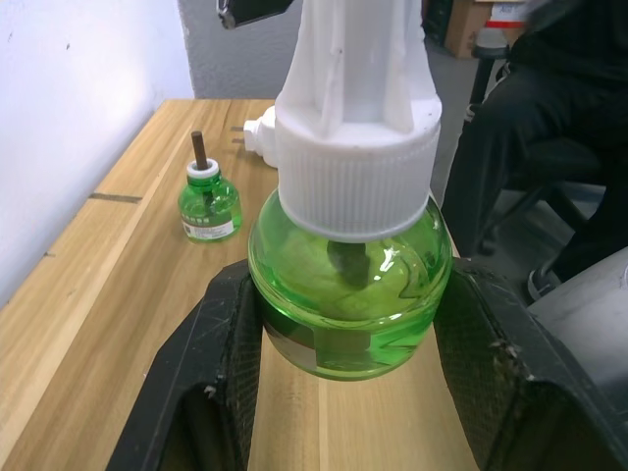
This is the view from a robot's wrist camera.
Is it the surface at [83, 378] or the surface at [58, 318] that's farther from the camera?
Answer: The surface at [58, 318]
Is it the surface at [424, 209] or the surface at [166, 222] that's farther from the camera?
Answer: The surface at [166, 222]
Is it the surface at [314, 391] or the surface at [212, 212] that's farther from the camera?
Answer: The surface at [212, 212]
What's the depth of the surface at [615, 288] in this frame, in inches? Roughly is fine.
Answer: Approx. 11 inches
how far the surface at [424, 209] from the surface at [83, 378]
Answer in inches. Roughly is fine.
Answer: Approx. 8 inches
How far off is the surface at [314, 391] from the surface at [212, 212], in inches? Roughly is fine.
Answer: Approx. 6 inches
